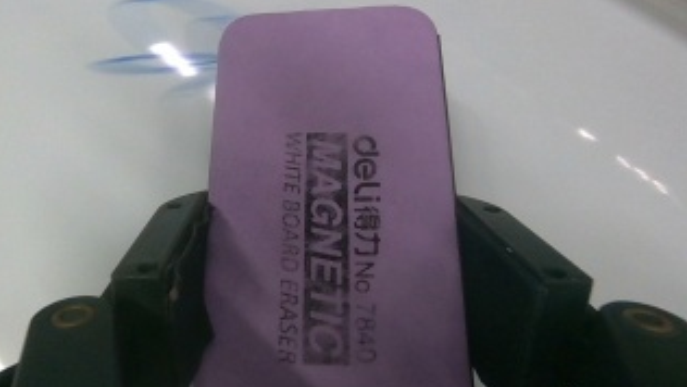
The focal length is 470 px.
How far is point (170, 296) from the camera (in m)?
0.07
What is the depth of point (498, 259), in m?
0.07
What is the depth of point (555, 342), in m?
0.07
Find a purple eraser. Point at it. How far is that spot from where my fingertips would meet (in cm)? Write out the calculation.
Where the fingertips would meet: at (317, 233), depth ≈ 11.2 cm
Purple eraser: at (333, 385), depth ≈ 7.7 cm
Forward = object depth - fingertip depth = 7.7 - 11.2 = -3.5 cm
Right of the fingertips ≈ 0.0 cm
Down from the fingertips ≈ 2.3 cm
Straight-line distance = √(forward² + right² + down²) = √((-3.5)² + 0.0² + 2.3²) = 4.2 cm
